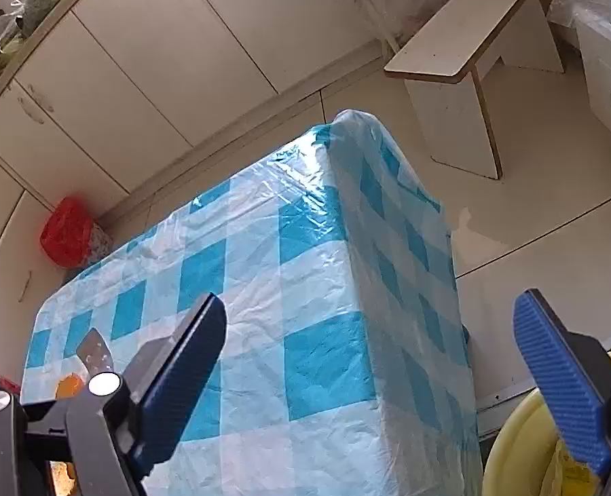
> At what distance from the camera does the point at [322, 232] appear? Answer in cm. Leave out the unit.
28.8
> At what distance from the camera does the point at [144, 385] appear? Answer in cm. Leave out the unit.
8.5
> At what distance from the camera does the point at [93, 77] appear? Answer in cm. Leave out the unit.
117.0
> At what distance from the camera does the point at [157, 193] appear? Answer in cm. Leave out the unit.
155.1
